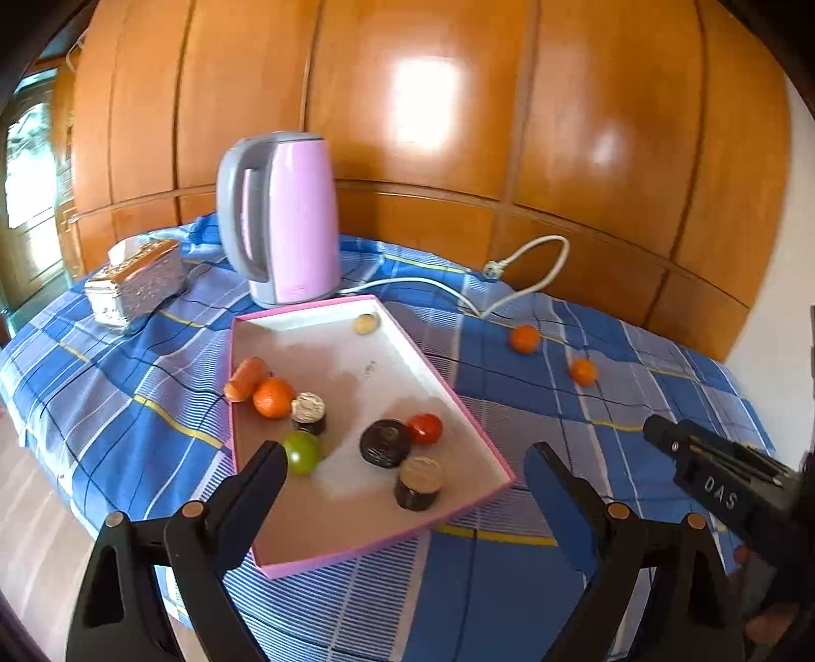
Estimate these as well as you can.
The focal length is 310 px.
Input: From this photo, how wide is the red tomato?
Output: About 0.027 m.
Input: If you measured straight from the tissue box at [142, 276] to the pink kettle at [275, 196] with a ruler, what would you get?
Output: About 0.257 m.
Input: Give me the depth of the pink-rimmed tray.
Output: About 0.197 m.
